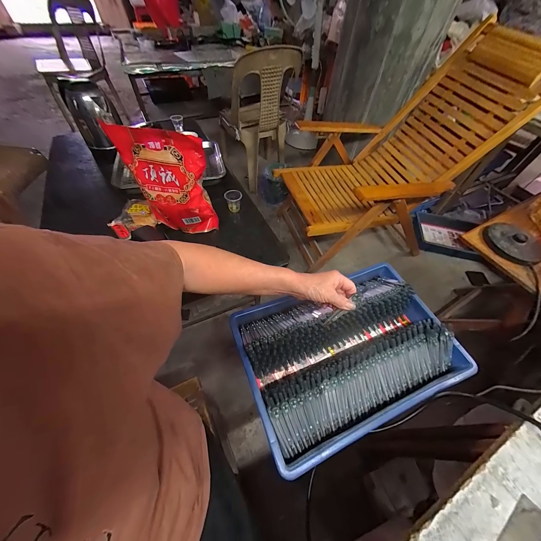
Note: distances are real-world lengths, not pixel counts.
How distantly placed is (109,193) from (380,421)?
0.935m

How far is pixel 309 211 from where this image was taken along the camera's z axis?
1.028 meters

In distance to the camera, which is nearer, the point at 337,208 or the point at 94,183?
the point at 94,183

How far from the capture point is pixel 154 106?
7.262 feet

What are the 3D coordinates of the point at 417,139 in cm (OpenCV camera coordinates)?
(70.8, -63.1, 110.8)

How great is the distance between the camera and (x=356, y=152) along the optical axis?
1.299 meters

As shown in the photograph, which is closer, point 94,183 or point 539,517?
point 539,517

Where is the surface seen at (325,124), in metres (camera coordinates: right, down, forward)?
(0.256, -0.684, 1.079)

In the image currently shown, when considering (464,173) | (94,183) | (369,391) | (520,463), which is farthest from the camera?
(464,173)

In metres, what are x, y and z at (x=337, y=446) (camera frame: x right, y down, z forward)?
(0.107, 0.282, 0.368)

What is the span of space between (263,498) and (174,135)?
0.967 m

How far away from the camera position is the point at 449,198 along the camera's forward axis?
4.337 ft

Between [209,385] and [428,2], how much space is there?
62.34 inches

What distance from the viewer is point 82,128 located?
0.841m

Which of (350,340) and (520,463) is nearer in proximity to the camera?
(520,463)

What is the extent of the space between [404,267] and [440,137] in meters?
0.650

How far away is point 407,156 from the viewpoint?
1.185 m

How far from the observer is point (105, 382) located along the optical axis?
167 mm

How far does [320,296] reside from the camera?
14.78 inches

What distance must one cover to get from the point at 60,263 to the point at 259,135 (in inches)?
53.44

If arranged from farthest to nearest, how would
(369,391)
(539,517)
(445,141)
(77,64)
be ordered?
(77,64) > (445,141) > (369,391) > (539,517)

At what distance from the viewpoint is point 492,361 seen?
913mm

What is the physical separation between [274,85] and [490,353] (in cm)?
148.8
